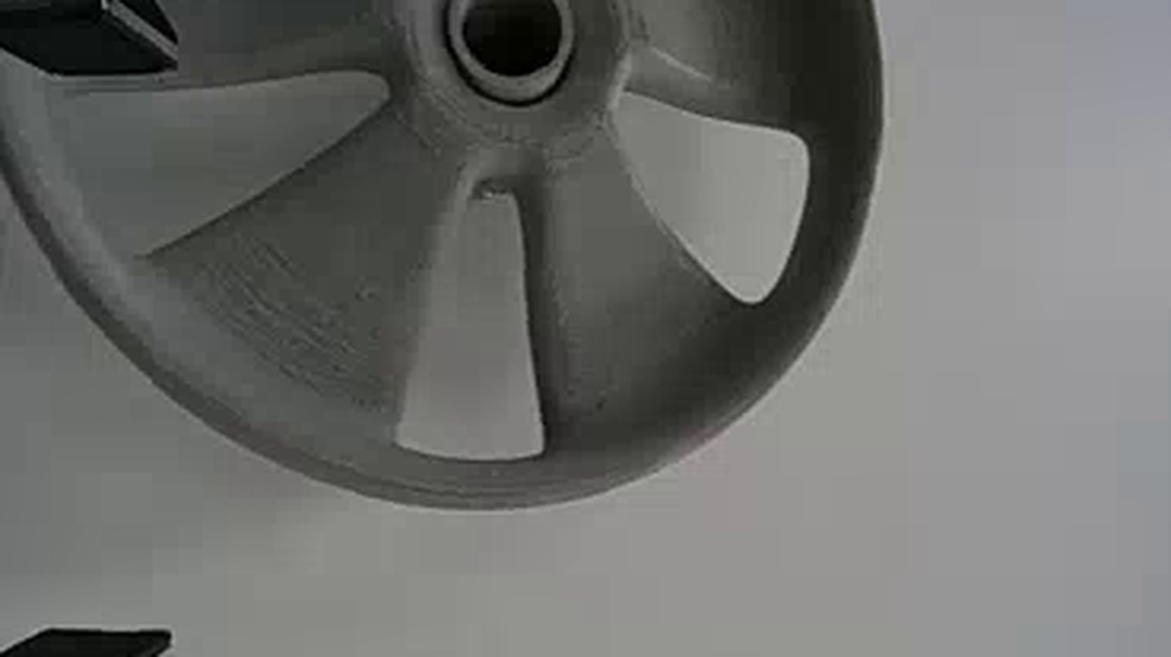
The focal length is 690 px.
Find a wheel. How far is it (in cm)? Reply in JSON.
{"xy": [261, 306], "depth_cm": 20.5}
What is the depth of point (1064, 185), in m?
0.370
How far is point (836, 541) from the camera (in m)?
0.338
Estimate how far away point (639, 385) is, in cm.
23.8
